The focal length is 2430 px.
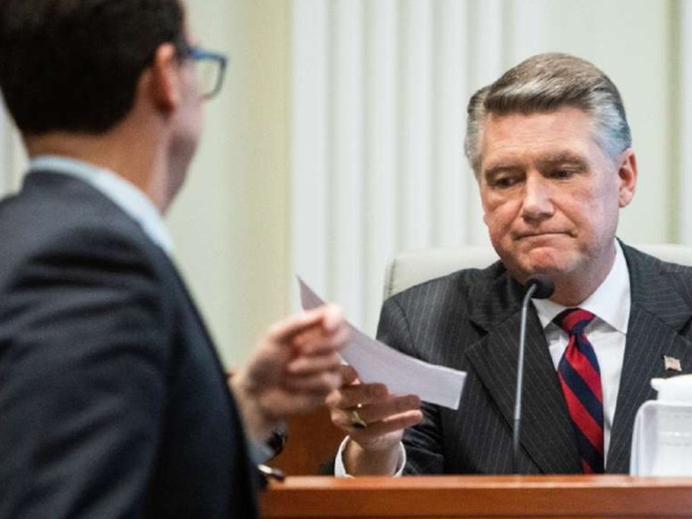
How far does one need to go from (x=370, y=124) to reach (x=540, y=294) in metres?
2.14

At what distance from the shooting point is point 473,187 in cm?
632

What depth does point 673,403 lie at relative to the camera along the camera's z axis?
3594mm

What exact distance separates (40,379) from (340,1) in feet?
14.5

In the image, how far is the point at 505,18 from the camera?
21.0ft

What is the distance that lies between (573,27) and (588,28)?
4 cm

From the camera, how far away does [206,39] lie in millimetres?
6519

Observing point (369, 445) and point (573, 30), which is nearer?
point (369, 445)

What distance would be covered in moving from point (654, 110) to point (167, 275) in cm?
439

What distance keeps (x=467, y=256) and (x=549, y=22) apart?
151 centimetres

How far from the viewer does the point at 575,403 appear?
4.53 m

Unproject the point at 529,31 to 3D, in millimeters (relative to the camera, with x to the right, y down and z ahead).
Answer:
(482, -598, 6362)

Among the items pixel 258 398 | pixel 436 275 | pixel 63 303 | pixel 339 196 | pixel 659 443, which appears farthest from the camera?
pixel 339 196

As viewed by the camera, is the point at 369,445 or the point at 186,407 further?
the point at 369,445

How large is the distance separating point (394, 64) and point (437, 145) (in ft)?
0.80

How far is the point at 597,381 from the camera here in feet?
14.9

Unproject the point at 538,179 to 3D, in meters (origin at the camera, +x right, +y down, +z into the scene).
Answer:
(0.37, -0.16, 4.69)

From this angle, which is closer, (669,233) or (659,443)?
(659,443)

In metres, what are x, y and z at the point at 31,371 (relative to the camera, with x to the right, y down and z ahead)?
(-0.26, 0.09, 2.02)

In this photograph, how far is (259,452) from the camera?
10.1 ft

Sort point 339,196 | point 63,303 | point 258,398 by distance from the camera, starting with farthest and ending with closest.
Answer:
point 339,196 > point 258,398 > point 63,303

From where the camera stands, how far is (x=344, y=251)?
633 cm

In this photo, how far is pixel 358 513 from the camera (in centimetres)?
321
